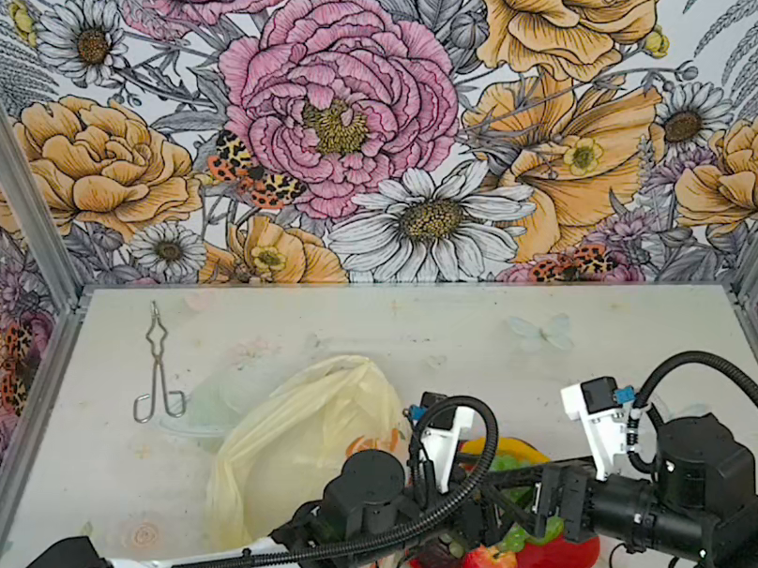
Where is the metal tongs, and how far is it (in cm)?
(156, 335), 117.9 cm
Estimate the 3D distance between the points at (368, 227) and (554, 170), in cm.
31.0
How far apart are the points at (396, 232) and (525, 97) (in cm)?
30.2
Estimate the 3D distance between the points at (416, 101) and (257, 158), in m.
0.257
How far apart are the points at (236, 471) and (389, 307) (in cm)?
44.0
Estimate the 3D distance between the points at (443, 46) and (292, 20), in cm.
20.2
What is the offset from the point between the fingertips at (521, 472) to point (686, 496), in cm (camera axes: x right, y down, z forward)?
9.3, -1.3, -19.0
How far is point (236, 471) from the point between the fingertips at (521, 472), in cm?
36.8
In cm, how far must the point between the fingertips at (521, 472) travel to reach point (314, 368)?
39.1
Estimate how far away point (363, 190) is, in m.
1.129
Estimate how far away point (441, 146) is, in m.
1.065
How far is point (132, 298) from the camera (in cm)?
124.9
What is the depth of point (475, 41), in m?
0.954
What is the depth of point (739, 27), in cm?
93.5
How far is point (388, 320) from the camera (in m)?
1.226
